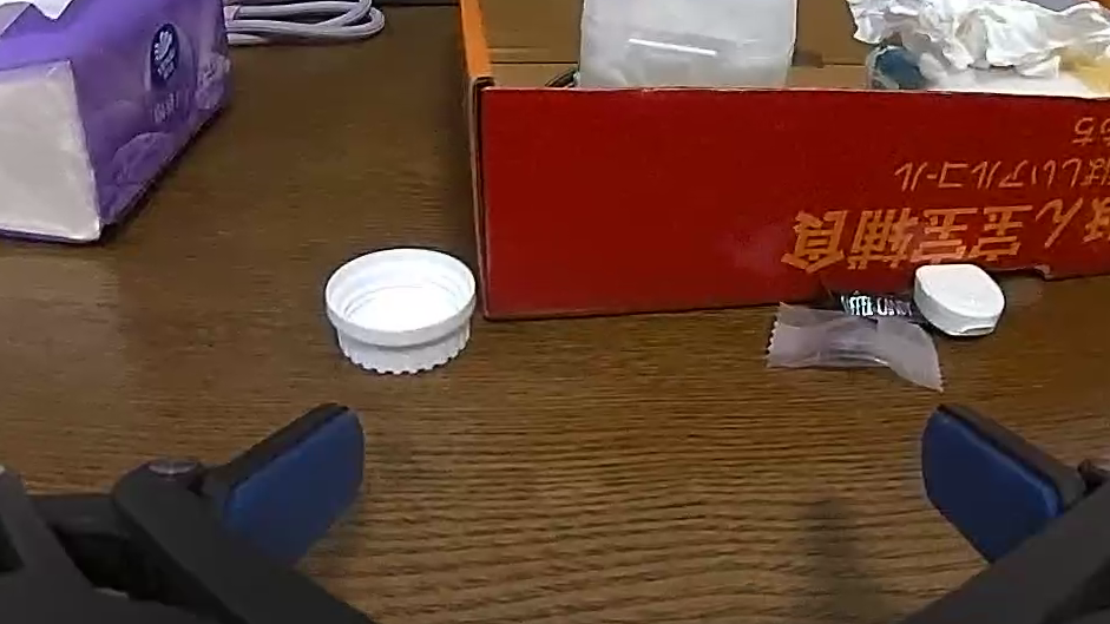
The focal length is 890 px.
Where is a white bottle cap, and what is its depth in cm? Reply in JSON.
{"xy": [396, 307], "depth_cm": 22.8}
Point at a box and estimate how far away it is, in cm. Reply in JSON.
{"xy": [612, 199], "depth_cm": 24.0}
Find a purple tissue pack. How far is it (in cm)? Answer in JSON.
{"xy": [48, 131], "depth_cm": 24.3}
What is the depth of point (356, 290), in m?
0.23
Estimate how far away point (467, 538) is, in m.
0.18
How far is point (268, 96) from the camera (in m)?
0.40
